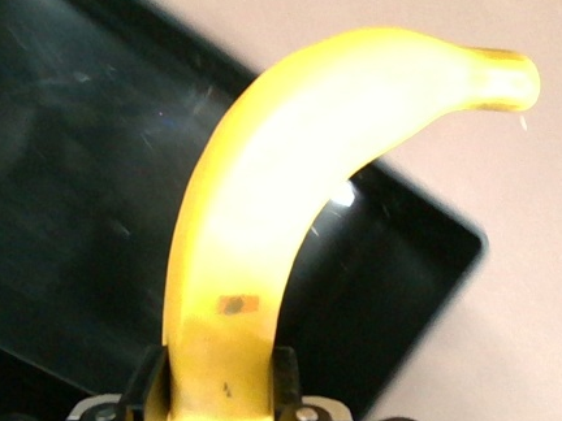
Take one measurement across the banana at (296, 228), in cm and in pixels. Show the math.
True span ≈ 12.6 cm
Endpoints: (170, 411), (429, 37)
Apparent span = √((429 - 170)² + (411 - 37)²) = 455 px
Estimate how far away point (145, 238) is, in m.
0.333
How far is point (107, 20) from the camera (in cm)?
30.1
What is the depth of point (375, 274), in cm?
33.2
